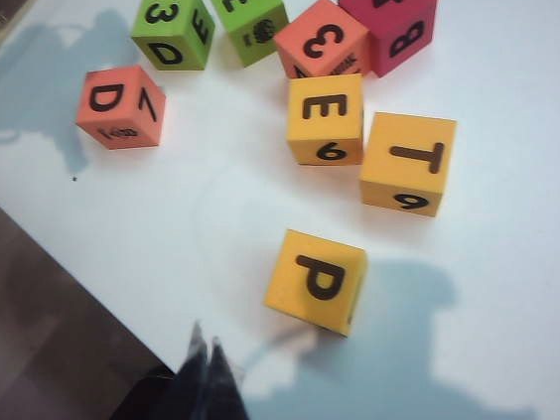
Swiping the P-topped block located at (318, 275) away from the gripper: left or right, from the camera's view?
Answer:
right
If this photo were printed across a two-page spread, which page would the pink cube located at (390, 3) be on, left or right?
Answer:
right
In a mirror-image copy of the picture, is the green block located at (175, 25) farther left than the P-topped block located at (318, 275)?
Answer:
no
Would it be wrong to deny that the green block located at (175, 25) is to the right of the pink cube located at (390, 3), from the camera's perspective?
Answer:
no
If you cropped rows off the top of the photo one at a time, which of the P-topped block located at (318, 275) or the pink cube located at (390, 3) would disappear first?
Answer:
the pink cube
